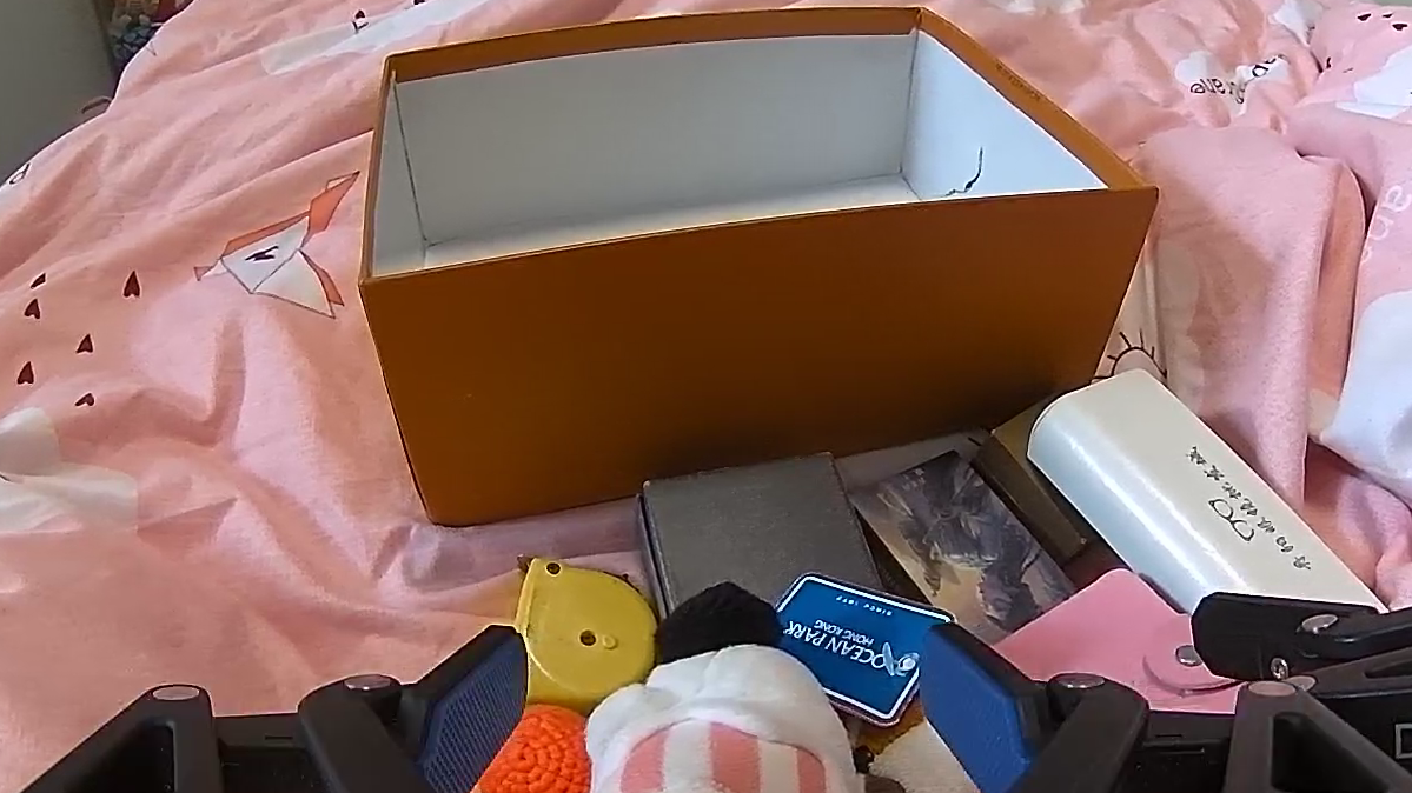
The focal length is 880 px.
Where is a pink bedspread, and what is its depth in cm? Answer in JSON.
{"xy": [107, 466], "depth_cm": 31.5}
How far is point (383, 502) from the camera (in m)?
0.329
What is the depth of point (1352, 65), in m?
0.521
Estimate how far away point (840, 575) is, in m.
0.289
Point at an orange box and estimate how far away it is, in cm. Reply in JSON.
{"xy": [650, 248], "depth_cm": 26.9}
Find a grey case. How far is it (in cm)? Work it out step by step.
Location: (762, 525)
Endpoints: (647, 553), (858, 520)
Size in pixels = √((858 - 647)² + (553 - 520)²) = 214 px
True size ≈ 7.4 cm
Depth = focal length × true size / size in pixels = 880 × 7.4 / 214 = 30.4 cm
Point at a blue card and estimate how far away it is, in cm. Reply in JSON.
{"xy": [860, 641], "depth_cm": 25.4}
